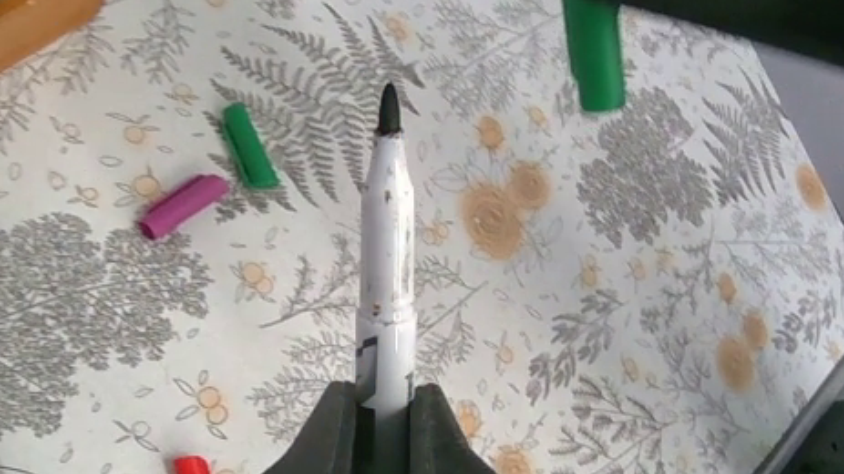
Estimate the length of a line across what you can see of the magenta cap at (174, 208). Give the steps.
Real size ~ 4.2 cm
Endpoints: (143, 230), (220, 179)
Apparent size = sqrt((220 - 143)**2 + (230 - 179)**2) = 92 px
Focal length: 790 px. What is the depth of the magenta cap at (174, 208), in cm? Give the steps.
Distance from the camera = focal length * real size / apparent size = 790 * 4.2 / 92 = 36.1 cm
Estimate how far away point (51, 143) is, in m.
0.32
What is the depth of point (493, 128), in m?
0.47
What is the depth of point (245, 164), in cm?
36.4
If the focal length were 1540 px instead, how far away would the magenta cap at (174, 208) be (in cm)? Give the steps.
Distance from the camera = focal length * real size / apparent size = 1540 * 4.2 / 92 = 70.3 cm
